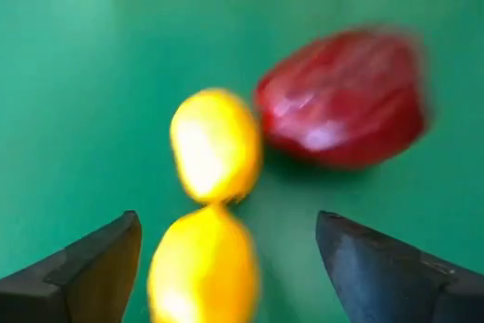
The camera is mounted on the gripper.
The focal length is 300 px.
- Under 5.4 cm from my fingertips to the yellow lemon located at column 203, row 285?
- yes
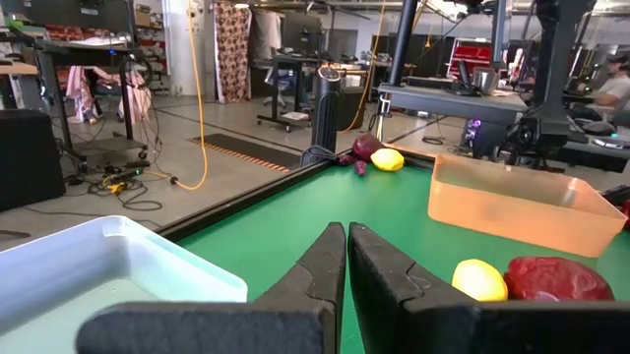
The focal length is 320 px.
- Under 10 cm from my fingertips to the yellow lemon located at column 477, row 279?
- no
